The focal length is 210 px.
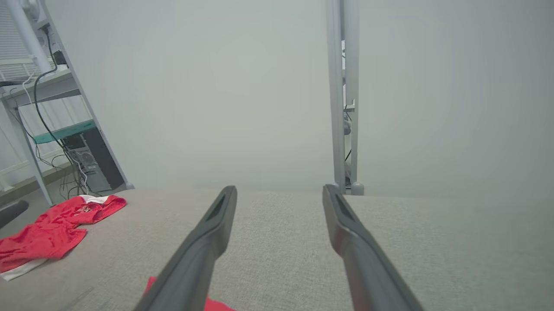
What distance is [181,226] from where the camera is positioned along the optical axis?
15.15 inches

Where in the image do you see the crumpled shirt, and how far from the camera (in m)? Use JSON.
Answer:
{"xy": [47, 233], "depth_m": 0.393}

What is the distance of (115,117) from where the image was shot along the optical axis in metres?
0.881

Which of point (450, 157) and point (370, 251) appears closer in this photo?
point (370, 251)

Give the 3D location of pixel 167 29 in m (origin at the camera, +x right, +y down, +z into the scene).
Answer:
(-0.341, -0.445, 0.653)

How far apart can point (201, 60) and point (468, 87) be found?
72.4 centimetres

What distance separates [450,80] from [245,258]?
601mm

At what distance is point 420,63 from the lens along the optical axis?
19.71 inches

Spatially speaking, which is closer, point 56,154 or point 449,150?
point 449,150

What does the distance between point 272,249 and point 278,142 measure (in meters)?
0.454

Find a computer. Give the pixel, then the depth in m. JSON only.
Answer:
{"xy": [82, 164], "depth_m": 1.258}

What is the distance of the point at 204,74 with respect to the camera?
0.683 m

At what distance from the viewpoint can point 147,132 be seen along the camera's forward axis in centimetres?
86.0

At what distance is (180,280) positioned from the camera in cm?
6.0

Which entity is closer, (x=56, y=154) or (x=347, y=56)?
(x=347, y=56)

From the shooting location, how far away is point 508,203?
1.064 ft

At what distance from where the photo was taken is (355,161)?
654 mm

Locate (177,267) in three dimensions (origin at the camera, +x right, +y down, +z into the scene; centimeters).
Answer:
(-3.0, 2.9, 6.4)

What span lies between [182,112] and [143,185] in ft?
1.540
